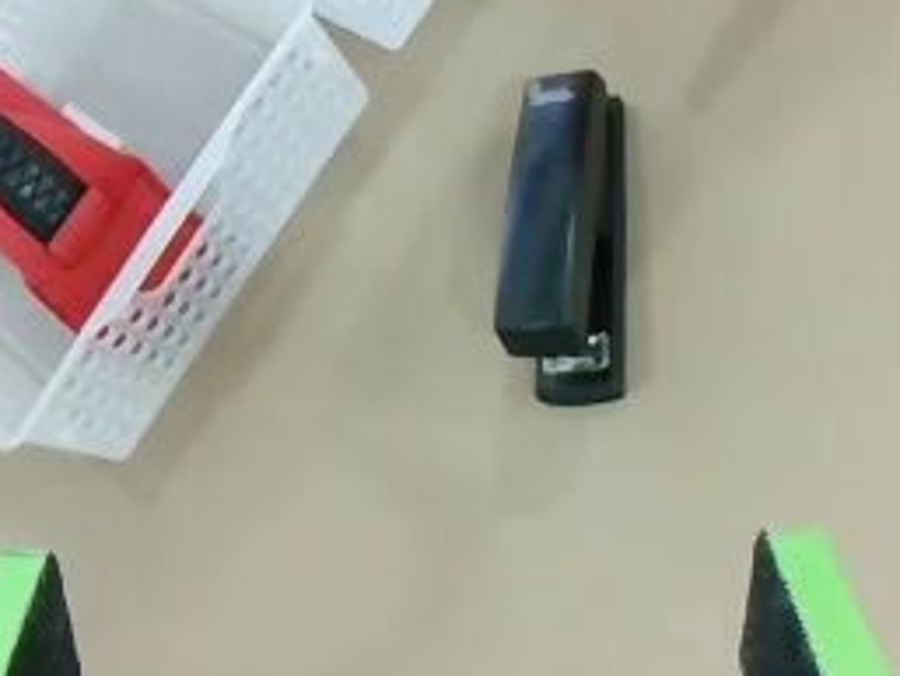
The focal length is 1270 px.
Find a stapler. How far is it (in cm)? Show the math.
Pixel: (562, 218)
Edge pixels: (560, 75), (560, 404)
Size in pixels = 404 − 75 = 329 px
Real size ≈ 11.9 cm
Depth = focal length × real size ÷ size in pixels = 1270 × 11.9 ÷ 329 = 45.9 cm
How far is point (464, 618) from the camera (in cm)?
43.8
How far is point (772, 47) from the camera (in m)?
0.470
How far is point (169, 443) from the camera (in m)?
0.525
